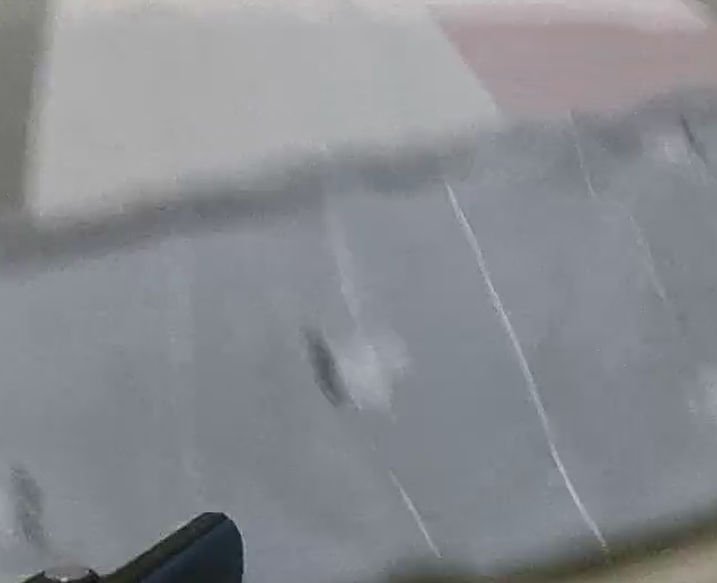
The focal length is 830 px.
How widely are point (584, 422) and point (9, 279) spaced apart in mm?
158

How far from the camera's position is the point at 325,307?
0.216 metres

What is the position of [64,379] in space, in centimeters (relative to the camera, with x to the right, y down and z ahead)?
(-7.3, 2.1, 19.3)

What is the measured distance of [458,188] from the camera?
25.7cm

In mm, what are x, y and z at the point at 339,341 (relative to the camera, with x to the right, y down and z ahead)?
(-5, 13, 208)

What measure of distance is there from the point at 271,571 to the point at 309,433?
3.6 cm

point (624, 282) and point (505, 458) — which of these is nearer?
point (505, 458)

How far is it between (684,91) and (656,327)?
16.6 cm

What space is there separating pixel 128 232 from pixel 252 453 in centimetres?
8.3

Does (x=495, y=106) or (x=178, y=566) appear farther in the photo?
(x=495, y=106)

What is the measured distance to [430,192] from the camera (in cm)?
25.4

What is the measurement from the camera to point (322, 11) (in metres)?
0.351

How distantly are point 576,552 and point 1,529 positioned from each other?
0.128 m

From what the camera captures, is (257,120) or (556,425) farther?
(257,120)

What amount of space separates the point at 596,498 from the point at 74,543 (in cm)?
11.9

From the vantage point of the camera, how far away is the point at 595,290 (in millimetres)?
231

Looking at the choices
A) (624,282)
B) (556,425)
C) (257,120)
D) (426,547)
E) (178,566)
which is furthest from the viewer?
(257,120)

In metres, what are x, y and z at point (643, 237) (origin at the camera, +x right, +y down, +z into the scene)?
(0.090, -0.018, 0.250)

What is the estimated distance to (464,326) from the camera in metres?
0.216

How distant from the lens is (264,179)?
9.85 inches

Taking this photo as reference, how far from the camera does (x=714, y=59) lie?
0.373 metres

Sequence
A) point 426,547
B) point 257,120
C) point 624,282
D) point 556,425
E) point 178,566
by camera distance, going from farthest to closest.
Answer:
1. point 257,120
2. point 624,282
3. point 556,425
4. point 426,547
5. point 178,566

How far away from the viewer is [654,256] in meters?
0.245
